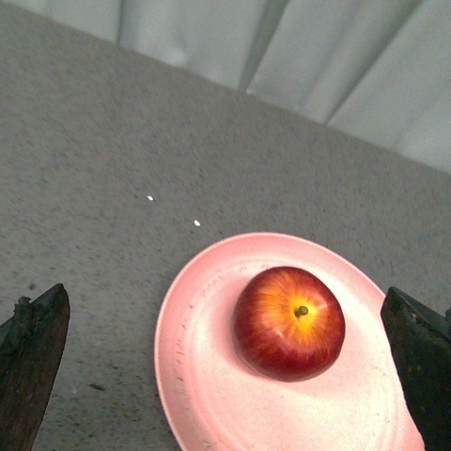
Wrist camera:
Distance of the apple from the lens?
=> approximately 24.6 cm
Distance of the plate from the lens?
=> approximately 27.2 cm
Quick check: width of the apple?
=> approximately 7.4 cm
